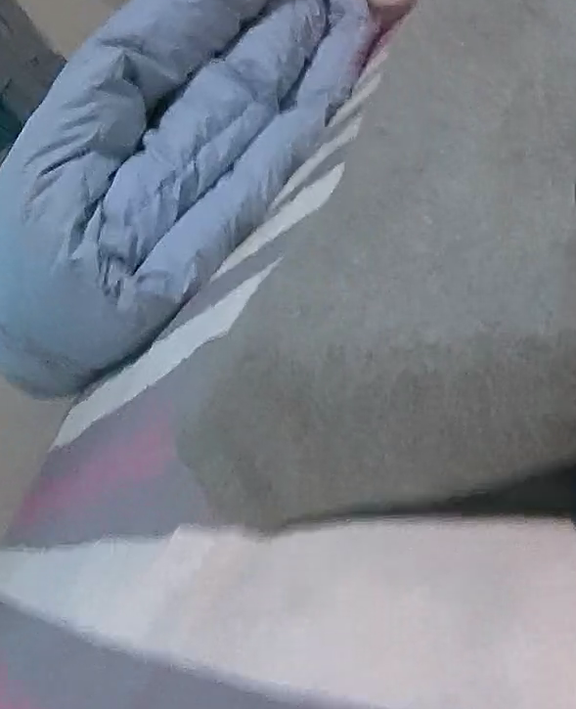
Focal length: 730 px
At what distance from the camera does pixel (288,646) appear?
Approx. 177 mm
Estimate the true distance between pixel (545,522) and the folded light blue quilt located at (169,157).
Approx. 628 mm
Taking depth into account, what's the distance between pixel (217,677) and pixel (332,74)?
Approx. 718 mm
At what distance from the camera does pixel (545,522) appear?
Approx. 131 mm
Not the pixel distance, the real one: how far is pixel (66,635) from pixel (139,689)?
Approx. 139 mm
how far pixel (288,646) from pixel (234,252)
Approx. 510 mm
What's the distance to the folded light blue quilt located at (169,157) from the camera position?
Approx. 694 mm
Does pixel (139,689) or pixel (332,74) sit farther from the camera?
Pixel (332,74)
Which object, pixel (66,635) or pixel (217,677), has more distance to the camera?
Pixel (66,635)
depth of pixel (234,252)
Approx. 657 mm
